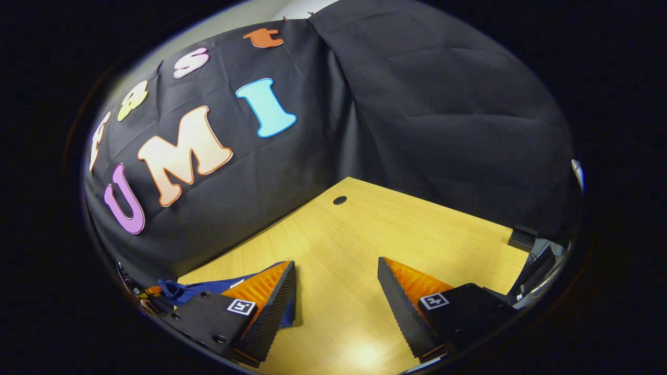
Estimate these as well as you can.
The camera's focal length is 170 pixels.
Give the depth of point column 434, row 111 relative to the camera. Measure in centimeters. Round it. Measured from the camera, point column 434, row 111 is 55 cm away.
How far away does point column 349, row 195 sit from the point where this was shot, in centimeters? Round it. Point column 349, row 195 is at a depth of 69 cm.
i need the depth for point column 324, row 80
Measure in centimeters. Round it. In this image, the depth of point column 324, row 80 is roughly 70 cm.
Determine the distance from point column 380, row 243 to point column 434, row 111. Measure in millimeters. The actual distance between point column 380, row 243 and point column 434, row 111 is close to 649 mm.
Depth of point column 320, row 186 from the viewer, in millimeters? Along the camera's viewing axis, point column 320, row 186 is 801 mm out.
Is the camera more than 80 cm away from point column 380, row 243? No.
